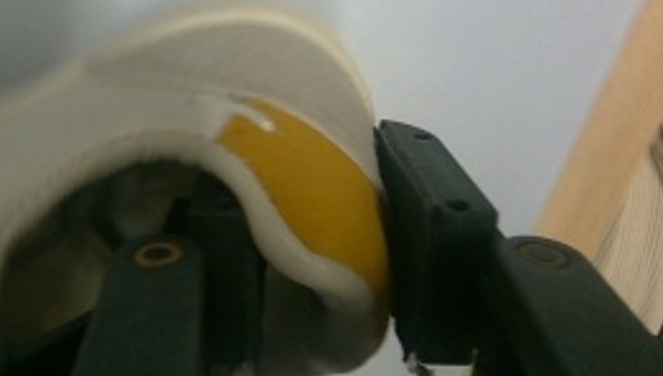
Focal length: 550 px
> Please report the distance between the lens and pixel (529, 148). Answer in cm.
Close to 16 centimetres.
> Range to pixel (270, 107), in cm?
Maybe 9 centimetres.
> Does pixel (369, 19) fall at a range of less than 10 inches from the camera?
Yep
